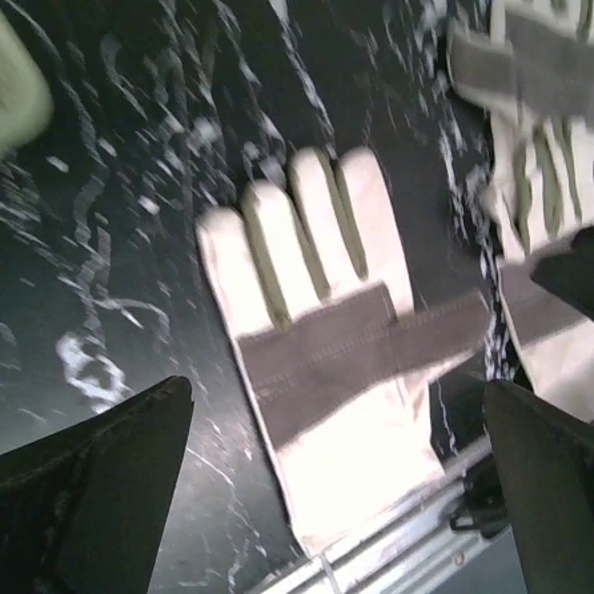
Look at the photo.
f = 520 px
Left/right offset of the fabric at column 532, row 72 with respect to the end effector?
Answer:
Best guess: 15.5cm right.
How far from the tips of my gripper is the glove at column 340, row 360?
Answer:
The fingertips are 21.3cm from the glove at column 340, row 360.
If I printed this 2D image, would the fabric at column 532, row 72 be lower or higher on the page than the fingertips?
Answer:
In the 2D image, the fabric at column 532, row 72 appears higher than the fingertips.
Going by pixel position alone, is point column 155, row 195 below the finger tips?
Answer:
No.
